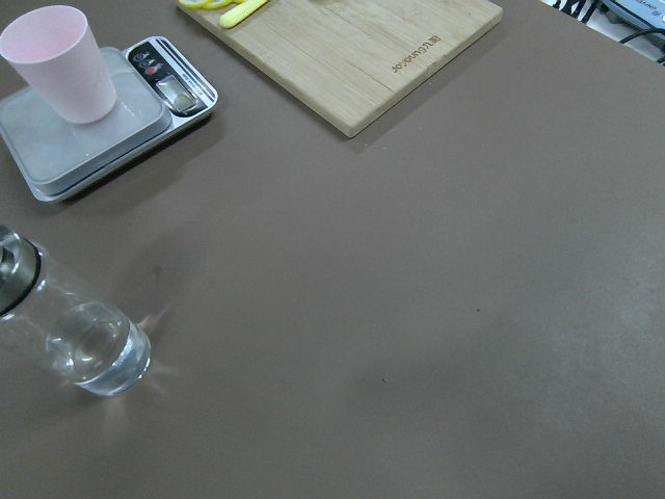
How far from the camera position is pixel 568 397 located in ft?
1.15

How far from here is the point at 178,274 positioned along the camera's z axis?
426 millimetres

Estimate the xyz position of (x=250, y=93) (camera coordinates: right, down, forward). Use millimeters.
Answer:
(-91, -170, 528)

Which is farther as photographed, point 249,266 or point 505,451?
point 249,266

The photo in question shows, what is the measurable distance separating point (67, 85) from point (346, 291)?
0.30 m

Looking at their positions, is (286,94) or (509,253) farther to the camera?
(286,94)

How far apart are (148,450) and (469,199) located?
336 millimetres

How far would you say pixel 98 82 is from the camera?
1.451 feet

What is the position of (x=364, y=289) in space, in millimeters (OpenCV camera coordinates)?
(26, 35, 404)

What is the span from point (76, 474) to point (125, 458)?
1.46 inches

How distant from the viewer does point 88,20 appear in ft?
2.02

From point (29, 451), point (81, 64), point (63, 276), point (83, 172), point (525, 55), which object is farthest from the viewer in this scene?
point (525, 55)

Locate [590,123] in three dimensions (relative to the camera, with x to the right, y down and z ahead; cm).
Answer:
(25.0, -12.1, 46.7)

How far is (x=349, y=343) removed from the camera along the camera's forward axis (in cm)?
38.3

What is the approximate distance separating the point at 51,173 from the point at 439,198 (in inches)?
14.22

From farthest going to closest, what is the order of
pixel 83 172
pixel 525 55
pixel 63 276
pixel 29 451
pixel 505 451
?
pixel 525 55
pixel 83 172
pixel 29 451
pixel 505 451
pixel 63 276

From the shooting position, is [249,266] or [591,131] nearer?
[249,266]

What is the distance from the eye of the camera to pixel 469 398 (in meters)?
0.35

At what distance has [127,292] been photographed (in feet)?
1.38

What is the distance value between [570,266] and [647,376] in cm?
9.8

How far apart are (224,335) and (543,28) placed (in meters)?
0.47

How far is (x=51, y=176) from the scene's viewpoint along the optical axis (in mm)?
447

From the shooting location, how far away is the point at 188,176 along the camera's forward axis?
47.9cm
